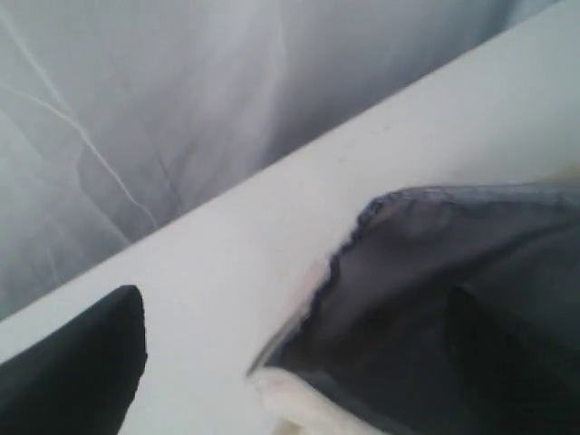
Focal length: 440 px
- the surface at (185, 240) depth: 0.457m
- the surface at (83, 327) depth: 0.092m
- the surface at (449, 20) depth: 0.594m
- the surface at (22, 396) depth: 0.069m
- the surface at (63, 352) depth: 0.083m
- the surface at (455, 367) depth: 0.112m
